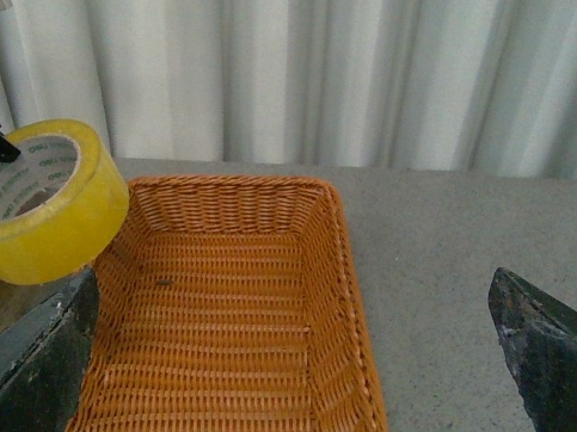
the brown basket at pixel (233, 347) lateral side vs the fingertips ... left
the tape side relative to gripper (left/right) ... left
Vertical fingertip aim correction toward the brown basket (wrist cam) ... down
forward distance from the jaw tips along the approach axis to the brown basket (inches) ... 8
the tape forward distance from tips along the approach axis (inches) ... 6
